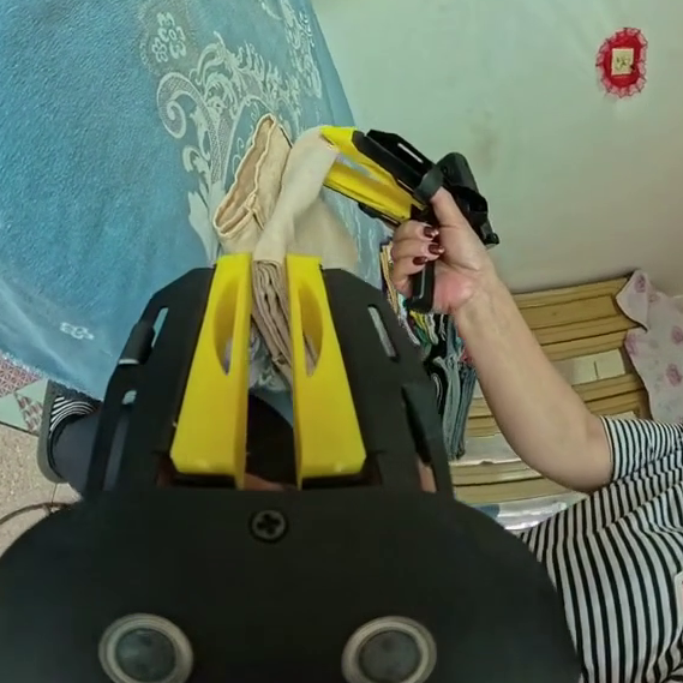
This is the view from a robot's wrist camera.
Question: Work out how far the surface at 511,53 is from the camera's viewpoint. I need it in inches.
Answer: 52.6 inches

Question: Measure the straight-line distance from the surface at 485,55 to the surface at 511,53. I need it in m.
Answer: 0.167 meters

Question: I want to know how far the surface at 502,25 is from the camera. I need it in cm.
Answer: 119.2 centimeters

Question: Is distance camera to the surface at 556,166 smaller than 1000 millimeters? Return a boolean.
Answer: false

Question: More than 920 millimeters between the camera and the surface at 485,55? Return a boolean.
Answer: true

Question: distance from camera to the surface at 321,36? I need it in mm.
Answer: 1194 millimeters

